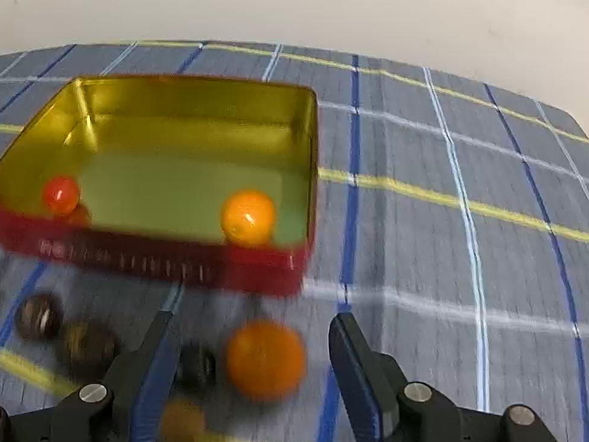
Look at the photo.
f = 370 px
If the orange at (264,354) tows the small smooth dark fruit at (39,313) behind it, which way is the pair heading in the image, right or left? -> Right
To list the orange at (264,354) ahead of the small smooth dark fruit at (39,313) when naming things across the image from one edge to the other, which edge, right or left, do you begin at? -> Right
